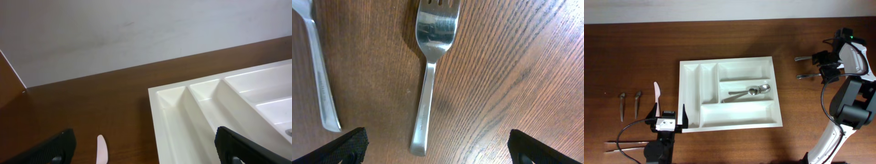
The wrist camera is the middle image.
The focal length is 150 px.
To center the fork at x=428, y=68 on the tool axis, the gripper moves 0.7cm left and 2.9cm up.
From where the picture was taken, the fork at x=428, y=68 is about 12.4cm away.
